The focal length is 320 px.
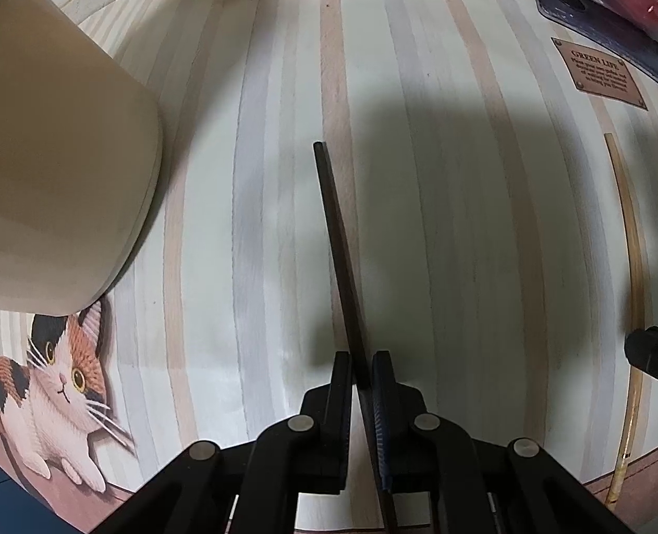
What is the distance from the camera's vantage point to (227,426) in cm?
13.4

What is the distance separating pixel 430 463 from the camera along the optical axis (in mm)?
61

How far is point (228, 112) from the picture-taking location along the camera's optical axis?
15.2 centimetres

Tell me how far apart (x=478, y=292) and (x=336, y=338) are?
0.063 meters

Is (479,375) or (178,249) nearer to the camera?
(479,375)

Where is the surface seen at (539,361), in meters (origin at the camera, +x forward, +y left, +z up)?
(0.116, -0.094, -0.043)

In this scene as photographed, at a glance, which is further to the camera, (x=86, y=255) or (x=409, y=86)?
(x=409, y=86)

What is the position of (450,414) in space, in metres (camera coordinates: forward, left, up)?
(0.118, -0.051, -0.063)

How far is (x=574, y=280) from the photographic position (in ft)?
0.387

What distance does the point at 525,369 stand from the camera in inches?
4.57

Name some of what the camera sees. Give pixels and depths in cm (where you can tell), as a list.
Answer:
- cream container (38, 195)
- striped mat (461, 235): 12.7 cm
- dark chopstick (338, 257): 13.4 cm

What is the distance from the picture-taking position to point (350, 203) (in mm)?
136

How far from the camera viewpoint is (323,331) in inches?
5.21

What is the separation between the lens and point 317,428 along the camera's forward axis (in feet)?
0.234

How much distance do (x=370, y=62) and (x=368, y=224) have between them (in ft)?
0.305

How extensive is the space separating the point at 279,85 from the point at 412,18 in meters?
0.094

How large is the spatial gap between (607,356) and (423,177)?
132 mm
